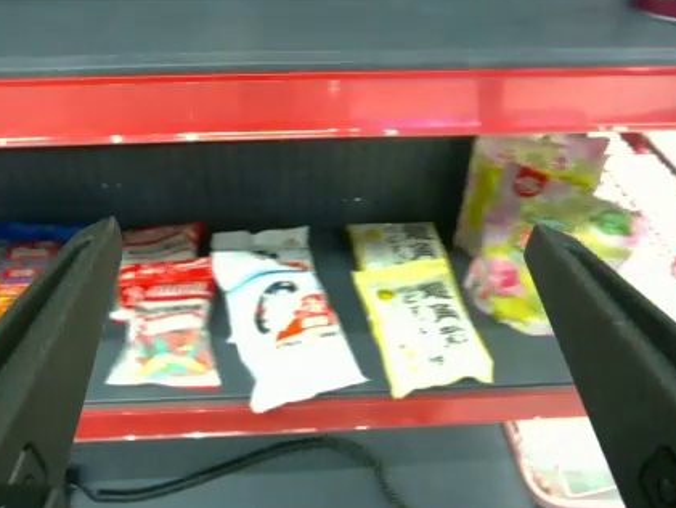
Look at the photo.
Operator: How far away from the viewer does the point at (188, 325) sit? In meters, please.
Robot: It's roughly 0.629 meters from the lens.
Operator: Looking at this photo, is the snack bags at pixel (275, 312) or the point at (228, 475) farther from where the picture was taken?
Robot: The point at (228, 475) is further.
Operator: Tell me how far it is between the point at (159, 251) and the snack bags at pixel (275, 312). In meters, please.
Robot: Roughly 0.207 meters.
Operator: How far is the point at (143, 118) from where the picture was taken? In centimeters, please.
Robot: 31.5 centimeters, roughly.
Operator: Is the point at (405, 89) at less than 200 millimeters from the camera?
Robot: Nope
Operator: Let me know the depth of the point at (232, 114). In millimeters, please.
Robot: 321 millimeters from the camera.
